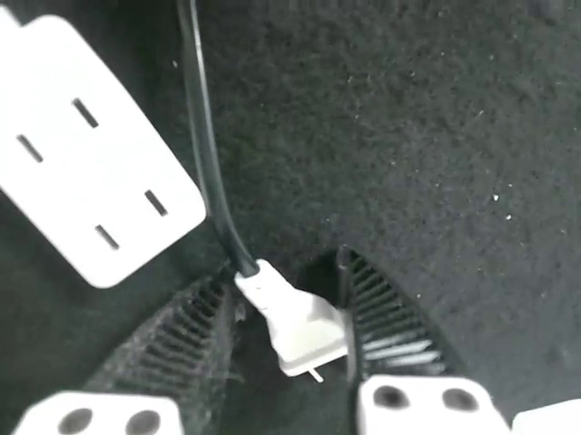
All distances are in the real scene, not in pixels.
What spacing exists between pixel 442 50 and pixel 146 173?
9.3 cm

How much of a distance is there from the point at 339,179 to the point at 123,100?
6.2cm

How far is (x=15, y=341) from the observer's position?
0.099 metres

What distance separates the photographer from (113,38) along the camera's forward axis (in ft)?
0.306

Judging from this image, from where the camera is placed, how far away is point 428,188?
0.428 ft

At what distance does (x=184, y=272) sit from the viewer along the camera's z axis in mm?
109

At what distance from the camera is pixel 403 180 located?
0.416 feet

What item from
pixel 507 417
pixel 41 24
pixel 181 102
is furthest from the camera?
pixel 507 417

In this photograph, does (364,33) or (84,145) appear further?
(364,33)

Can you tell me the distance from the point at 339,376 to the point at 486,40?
115 millimetres

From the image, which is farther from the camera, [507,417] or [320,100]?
[507,417]

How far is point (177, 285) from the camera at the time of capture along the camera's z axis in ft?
0.358

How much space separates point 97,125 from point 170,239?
0.027m

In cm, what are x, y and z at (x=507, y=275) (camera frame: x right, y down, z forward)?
(8.0, 2.3, 14.9)

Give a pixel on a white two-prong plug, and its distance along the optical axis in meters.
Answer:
(304, 331), 0.110 meters

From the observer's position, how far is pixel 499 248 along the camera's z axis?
146mm

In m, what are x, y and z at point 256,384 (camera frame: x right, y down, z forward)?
(-0.009, 0.052, 0.123)

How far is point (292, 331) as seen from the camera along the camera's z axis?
110 millimetres
